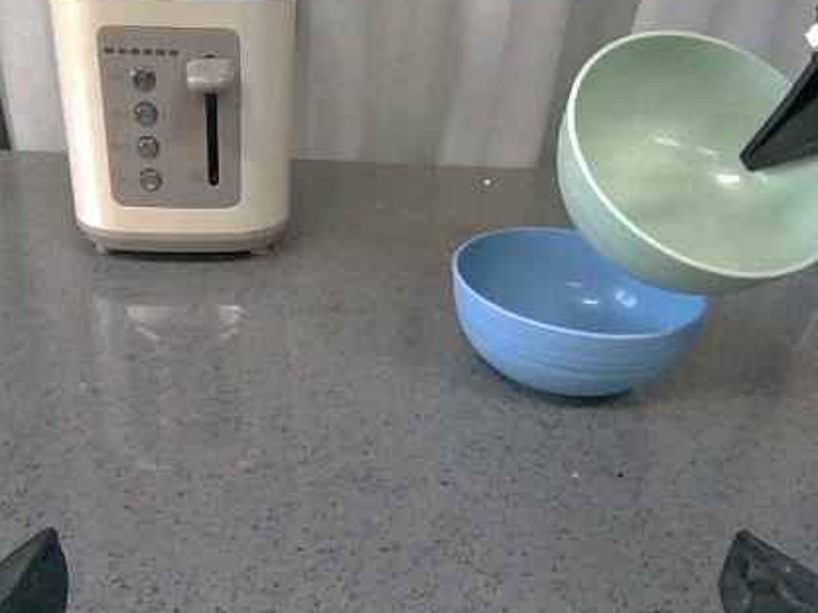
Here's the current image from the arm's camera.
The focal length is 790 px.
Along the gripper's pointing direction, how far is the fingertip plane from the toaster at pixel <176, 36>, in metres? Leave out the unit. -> 0.428
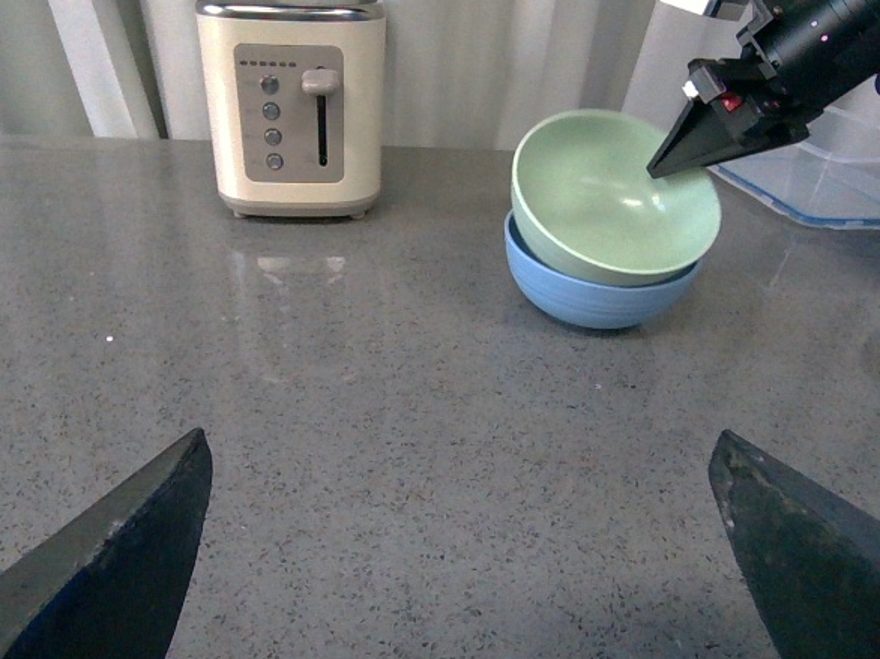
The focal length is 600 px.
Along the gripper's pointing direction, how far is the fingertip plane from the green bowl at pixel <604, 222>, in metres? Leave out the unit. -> 0.350
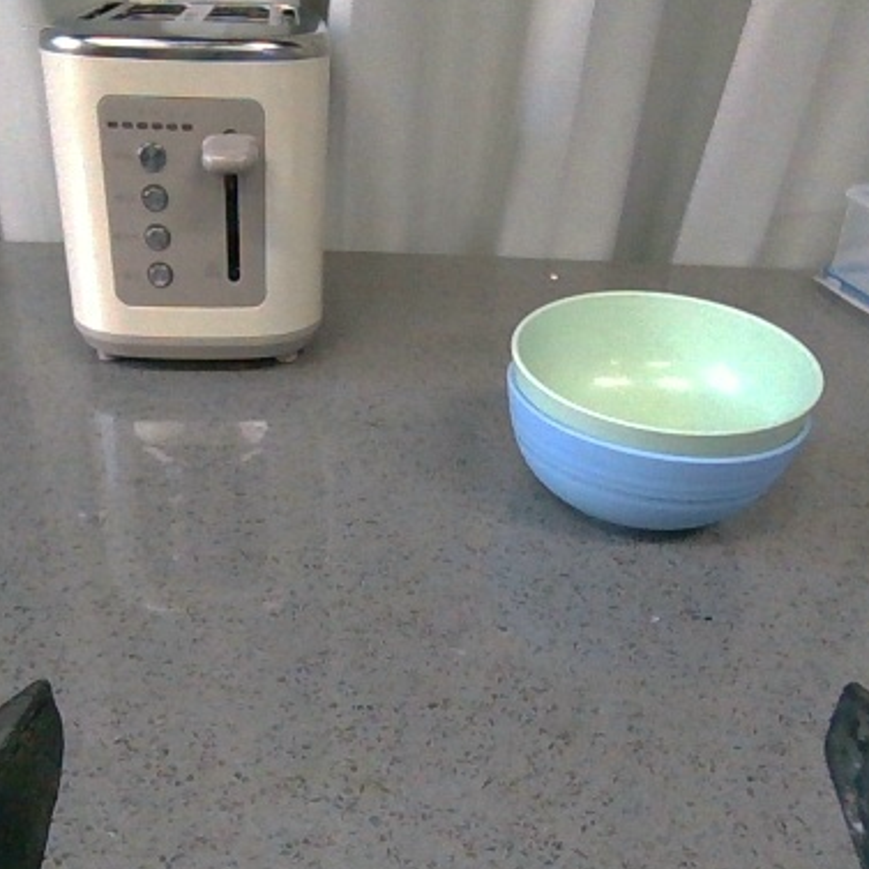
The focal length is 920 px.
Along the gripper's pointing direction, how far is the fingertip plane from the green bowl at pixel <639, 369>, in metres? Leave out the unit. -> 0.379
